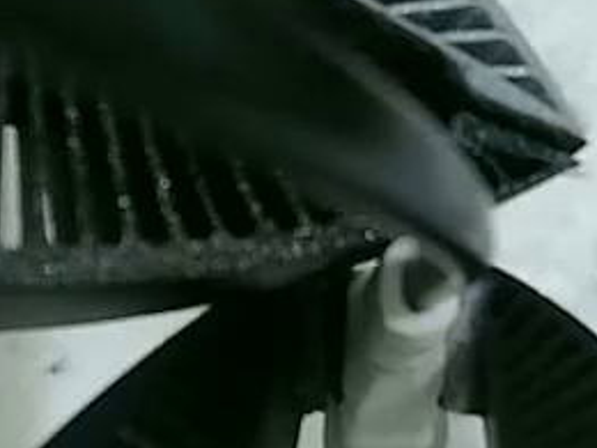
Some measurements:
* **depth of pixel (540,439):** 100 millimetres
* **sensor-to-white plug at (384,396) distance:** 128 millimetres
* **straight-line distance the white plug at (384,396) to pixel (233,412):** 27 millimetres
